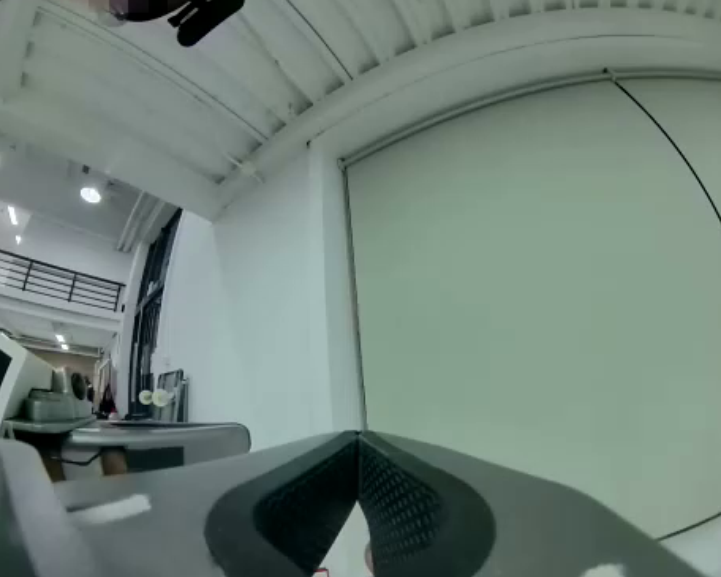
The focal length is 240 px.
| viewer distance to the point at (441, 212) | 96.0 centimeters. |
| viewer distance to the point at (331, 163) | 126.4 centimeters. |
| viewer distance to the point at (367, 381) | 91.0 centimeters. |
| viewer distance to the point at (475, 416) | 66.6 centimeters. |
